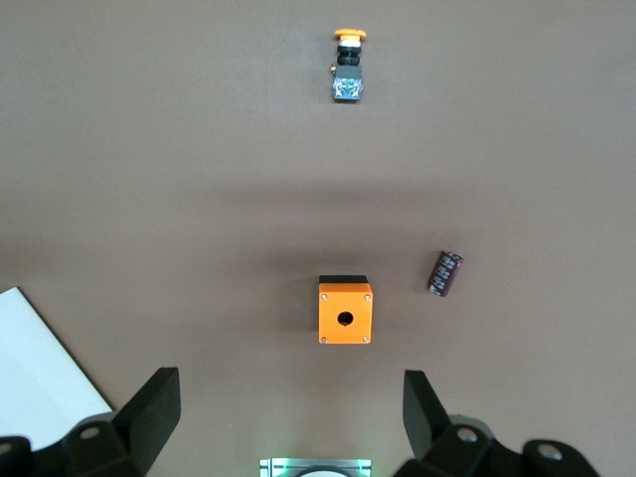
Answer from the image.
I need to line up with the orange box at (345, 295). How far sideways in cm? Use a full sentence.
The lateral shift required before the jaws line up with the orange box is 4.8 centimeters right.
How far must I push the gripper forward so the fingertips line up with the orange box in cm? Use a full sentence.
The approach depth from the fingertips to the orange box is about 35.3 centimeters.
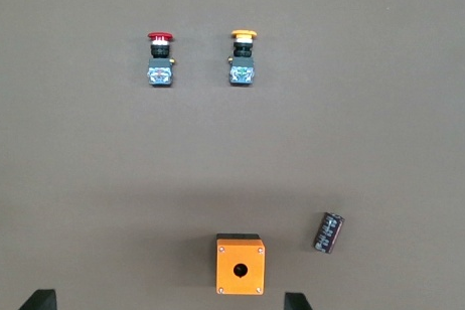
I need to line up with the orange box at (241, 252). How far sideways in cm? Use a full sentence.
The lateral shift required before the jaws line up with the orange box is 7.8 centimeters right.
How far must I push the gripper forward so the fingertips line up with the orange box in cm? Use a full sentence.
The approach depth from the fingertips to the orange box is about 42.0 centimeters.
